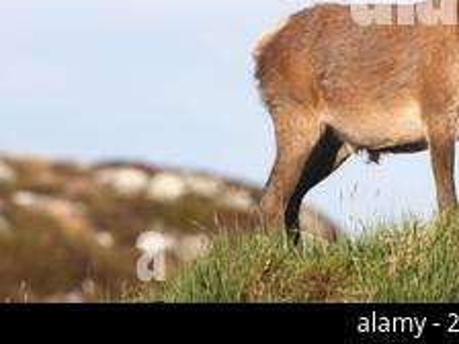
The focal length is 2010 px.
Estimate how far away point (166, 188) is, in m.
15.89
